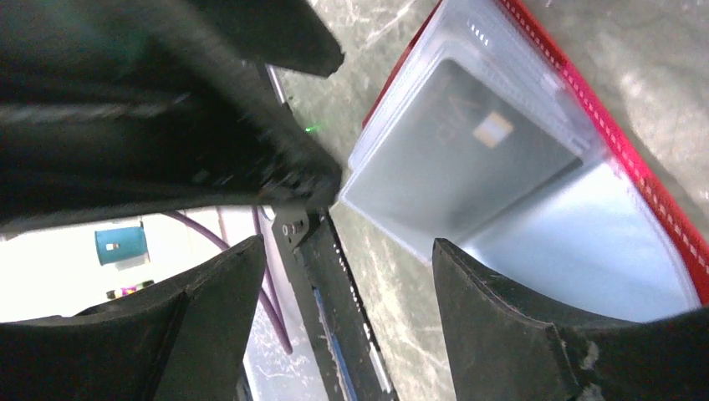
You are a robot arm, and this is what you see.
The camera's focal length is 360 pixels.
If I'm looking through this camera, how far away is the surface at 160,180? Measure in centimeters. About 7.8 centimeters from the camera.
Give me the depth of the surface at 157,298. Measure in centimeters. Maybe 8.1 centimeters.
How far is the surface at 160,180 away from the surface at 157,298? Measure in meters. About 0.027 meters.
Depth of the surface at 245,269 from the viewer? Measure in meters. The depth is 0.123 meters.
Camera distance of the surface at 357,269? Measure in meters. About 0.263 meters.
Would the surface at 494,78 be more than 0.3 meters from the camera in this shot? no
